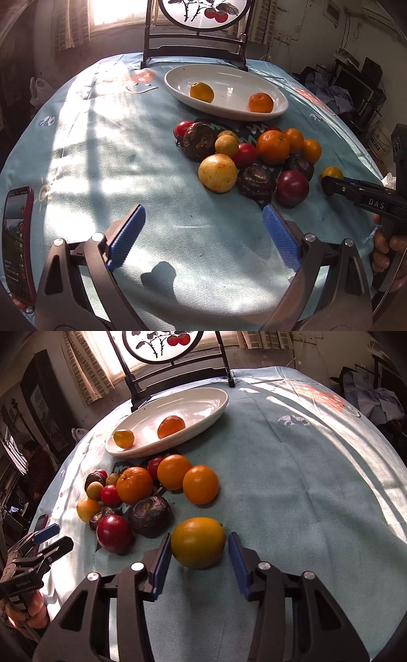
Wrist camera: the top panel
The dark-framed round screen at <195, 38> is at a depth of 40.8 centimetres.
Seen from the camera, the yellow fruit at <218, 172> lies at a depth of 14.1 centimetres.
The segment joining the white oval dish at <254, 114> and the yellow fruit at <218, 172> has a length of 11.5 centimetres.
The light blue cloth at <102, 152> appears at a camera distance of 16.8 centimetres.
